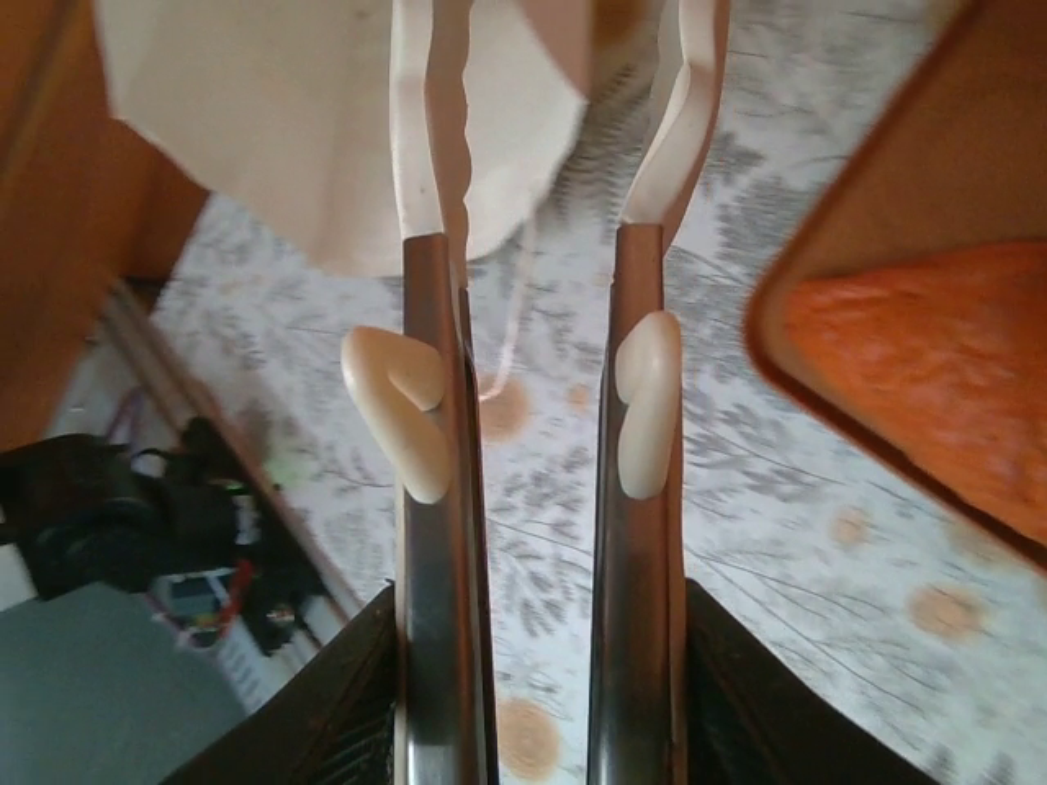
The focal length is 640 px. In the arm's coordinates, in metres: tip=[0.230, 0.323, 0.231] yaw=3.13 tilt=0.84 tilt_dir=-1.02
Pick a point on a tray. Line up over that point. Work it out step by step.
Tray: pixel (946, 175)
Going straight down, the gripper lands at: (539, 611)
Error right in the picture ≈ 0.077 m
Error up in the picture ≈ 0.157 m
Picture right, in the arm's axes = (cos(yaw), sin(yaw)) = (cos(3.13), sin(3.13)) = (-1.000, 0.012)
Picture up, in the arm's axes = (-sin(yaw), cos(yaw)) = (-0.012, -1.000)
Move = error right * picture right + error up * picture up = 0.077 * (-1.000, 0.012) + 0.157 * (-0.012, -1.000) = (-0.079, -0.156) m
New position = tip + move = (0.230, 0.323) + (-0.079, -0.156) = (0.151, 0.167) m
Distance to move = sqrt((-0.079)^2 + (-0.156)^2) = 0.175 m
Lined up before moving (within 0.02 m)? 0.175 >= 0.02, so no
